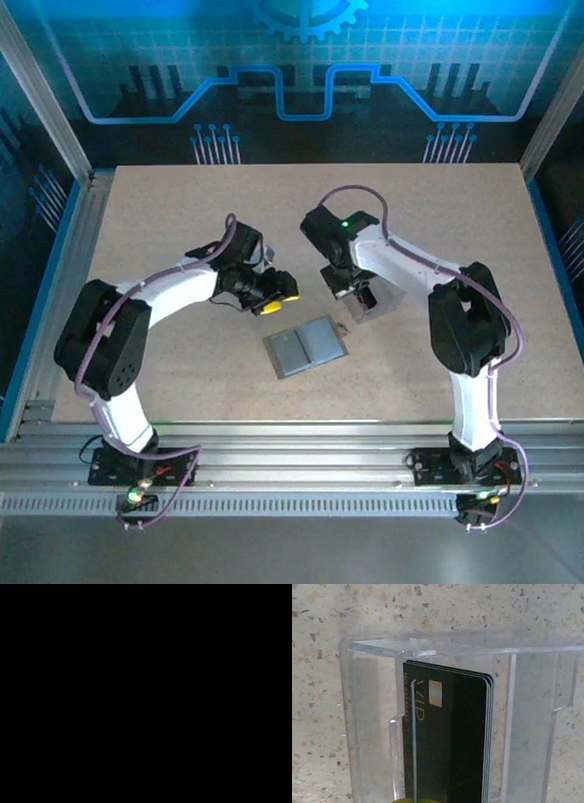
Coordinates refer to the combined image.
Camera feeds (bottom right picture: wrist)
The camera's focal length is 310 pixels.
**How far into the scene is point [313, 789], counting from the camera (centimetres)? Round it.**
~15 cm.

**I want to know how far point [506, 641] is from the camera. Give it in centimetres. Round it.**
~17 cm.

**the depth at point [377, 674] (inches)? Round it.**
~6 in.

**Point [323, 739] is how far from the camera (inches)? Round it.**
~6 in.

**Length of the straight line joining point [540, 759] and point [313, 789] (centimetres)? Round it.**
~14 cm.

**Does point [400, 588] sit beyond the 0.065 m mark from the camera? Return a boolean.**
True

